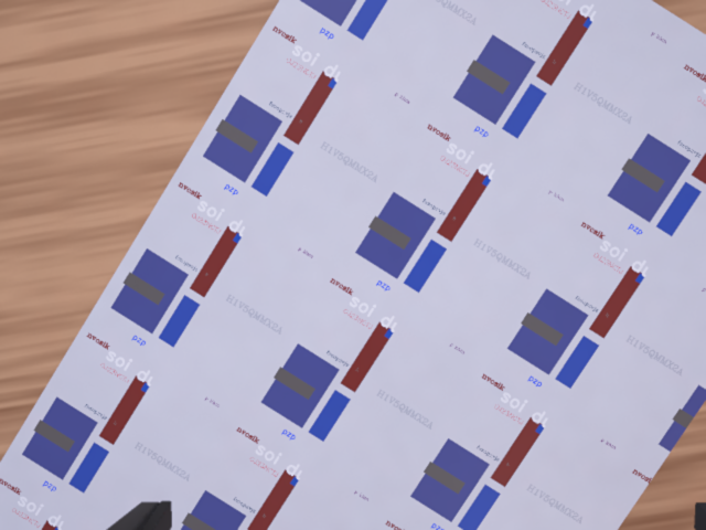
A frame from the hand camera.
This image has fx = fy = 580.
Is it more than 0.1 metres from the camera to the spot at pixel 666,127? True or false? True.
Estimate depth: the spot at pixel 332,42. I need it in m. 0.210 metres.
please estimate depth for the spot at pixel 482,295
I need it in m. 0.213 metres.
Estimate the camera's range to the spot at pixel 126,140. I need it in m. 0.214 metres.
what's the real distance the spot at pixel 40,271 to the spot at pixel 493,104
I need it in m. 0.179 metres.
